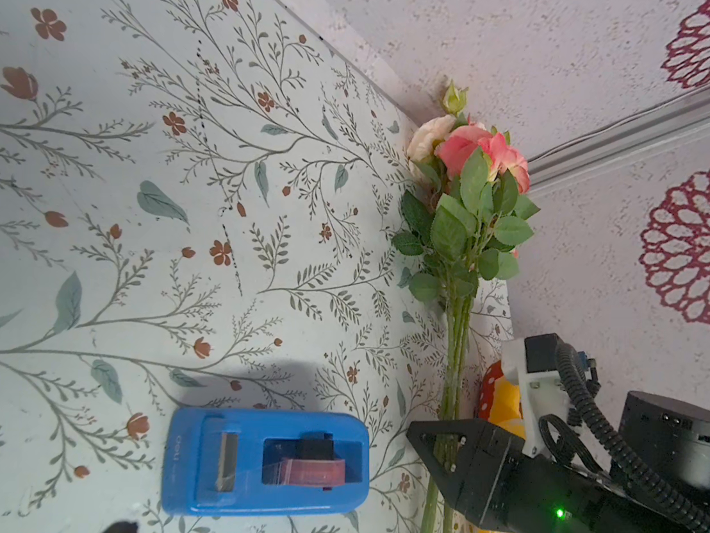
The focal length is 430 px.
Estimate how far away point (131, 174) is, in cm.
23.8
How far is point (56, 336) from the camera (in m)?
0.198
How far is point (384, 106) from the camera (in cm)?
45.4
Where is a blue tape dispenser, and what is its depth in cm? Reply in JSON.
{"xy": [262, 461], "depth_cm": 24.1}
